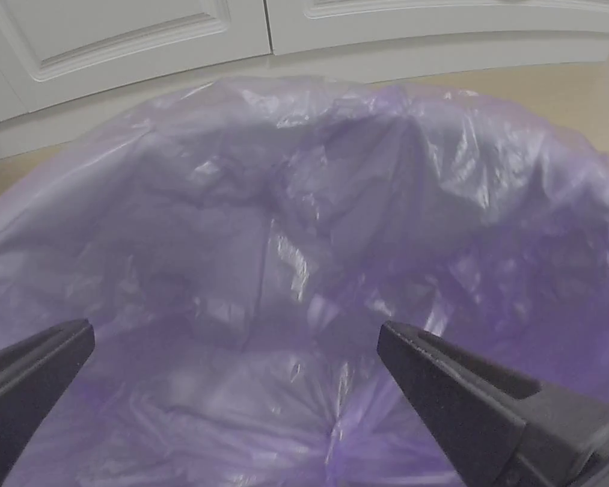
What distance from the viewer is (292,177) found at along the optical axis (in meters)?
0.09

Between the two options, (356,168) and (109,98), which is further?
(109,98)

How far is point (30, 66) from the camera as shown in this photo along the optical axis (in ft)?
0.91

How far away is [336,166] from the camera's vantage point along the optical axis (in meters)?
0.10

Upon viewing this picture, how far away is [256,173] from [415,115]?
4.8 centimetres

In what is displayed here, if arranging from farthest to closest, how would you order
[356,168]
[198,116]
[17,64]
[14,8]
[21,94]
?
[21,94], [17,64], [14,8], [356,168], [198,116]

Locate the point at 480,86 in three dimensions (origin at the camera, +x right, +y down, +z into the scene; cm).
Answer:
(31.0, -24.4, 46.2)

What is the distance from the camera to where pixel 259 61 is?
38.4cm

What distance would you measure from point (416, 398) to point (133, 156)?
102 millimetres

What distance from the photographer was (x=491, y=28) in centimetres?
40.2

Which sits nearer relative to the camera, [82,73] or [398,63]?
[82,73]

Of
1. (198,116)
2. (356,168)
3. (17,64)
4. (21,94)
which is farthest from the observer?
(21,94)

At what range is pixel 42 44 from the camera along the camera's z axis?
259 mm

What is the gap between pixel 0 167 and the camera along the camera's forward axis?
0.40 meters

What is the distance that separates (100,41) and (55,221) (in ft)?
1.27

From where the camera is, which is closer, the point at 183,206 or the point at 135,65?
the point at 183,206

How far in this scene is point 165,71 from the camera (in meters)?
0.35

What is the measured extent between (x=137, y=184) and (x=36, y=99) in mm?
472

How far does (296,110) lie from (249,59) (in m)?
0.37

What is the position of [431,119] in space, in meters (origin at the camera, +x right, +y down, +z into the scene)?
(0.036, -0.032, 0.081)

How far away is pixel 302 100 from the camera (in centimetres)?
8.2

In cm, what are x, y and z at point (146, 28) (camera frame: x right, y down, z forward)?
(-19.2, -26.8, 29.5)

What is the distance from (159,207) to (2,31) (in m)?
0.45
